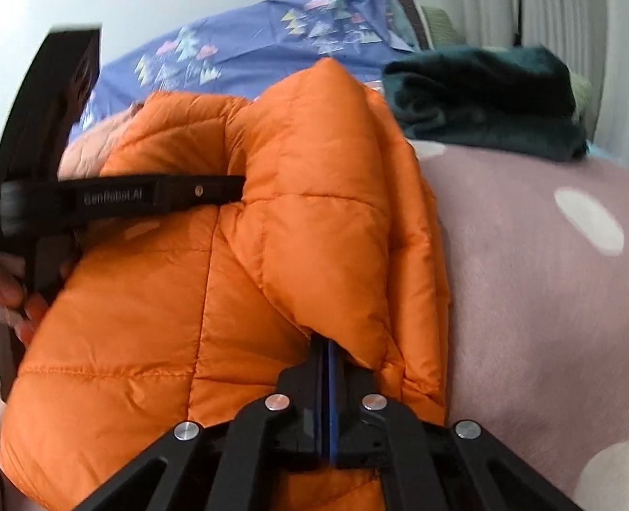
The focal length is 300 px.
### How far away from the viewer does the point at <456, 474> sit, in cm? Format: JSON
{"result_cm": 5.2}

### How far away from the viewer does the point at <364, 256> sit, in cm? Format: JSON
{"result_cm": 10.2}

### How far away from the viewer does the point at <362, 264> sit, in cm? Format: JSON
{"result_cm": 10.1}

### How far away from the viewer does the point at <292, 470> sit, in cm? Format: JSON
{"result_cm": 6.4}

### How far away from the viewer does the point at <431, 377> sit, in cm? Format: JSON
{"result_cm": 8.8}

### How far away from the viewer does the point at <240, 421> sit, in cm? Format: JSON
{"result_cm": 6.6}

